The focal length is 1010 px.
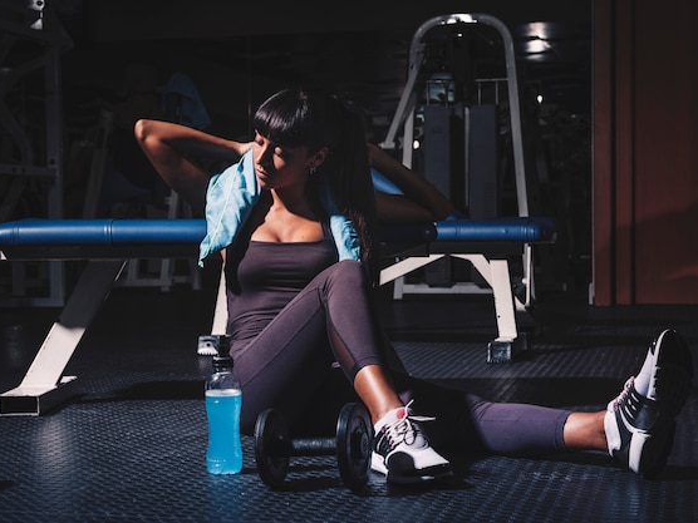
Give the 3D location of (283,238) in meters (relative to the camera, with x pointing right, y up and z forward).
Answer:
(-0.13, 0.04, 1.97)

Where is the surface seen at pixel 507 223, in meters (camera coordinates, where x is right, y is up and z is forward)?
(0.49, 0.12, 3.14)

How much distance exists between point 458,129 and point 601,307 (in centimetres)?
121

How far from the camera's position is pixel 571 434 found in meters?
1.73

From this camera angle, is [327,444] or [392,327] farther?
[392,327]

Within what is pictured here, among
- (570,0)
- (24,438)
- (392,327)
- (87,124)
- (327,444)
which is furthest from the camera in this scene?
(87,124)

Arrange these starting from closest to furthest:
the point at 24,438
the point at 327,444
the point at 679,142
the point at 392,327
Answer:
the point at 327,444, the point at 24,438, the point at 392,327, the point at 679,142

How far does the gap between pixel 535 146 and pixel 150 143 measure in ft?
14.3

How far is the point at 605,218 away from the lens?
17.7ft

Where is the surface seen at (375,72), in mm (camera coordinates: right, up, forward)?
(249, 1745, 9325)

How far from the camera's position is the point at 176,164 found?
219 centimetres

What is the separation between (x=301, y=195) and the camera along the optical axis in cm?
201

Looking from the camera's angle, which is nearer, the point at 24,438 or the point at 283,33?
the point at 24,438

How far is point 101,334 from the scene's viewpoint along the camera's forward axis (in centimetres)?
436

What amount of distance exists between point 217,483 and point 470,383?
126cm

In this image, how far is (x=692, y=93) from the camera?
5358 mm

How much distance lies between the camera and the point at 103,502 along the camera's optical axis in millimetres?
1655

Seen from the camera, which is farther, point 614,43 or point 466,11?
point 466,11

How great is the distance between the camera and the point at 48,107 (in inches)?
223

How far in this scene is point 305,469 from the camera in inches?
73.8

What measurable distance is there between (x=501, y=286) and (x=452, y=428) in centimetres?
168

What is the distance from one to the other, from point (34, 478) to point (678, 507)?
1.11m

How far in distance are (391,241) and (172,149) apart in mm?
529
